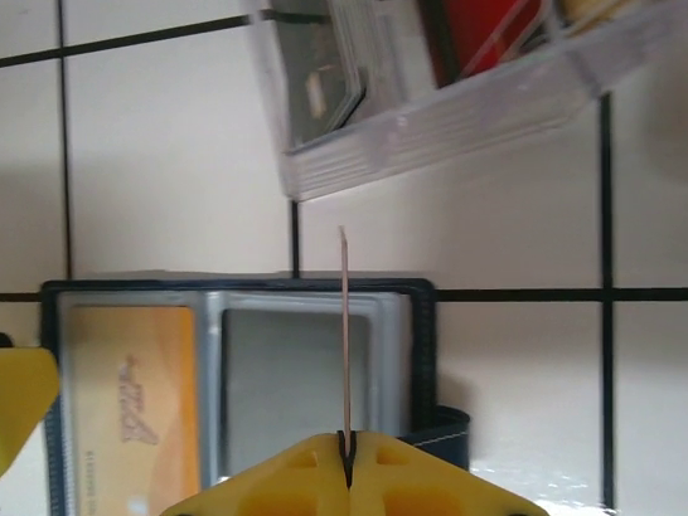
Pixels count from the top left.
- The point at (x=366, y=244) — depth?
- About 16.9 cm.
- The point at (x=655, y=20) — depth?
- About 10.6 cm.
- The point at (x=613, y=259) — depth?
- About 15.0 cm.
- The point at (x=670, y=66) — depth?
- About 14.6 cm.
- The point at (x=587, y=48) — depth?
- About 10.8 cm.
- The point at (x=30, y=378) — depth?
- About 14.6 cm.
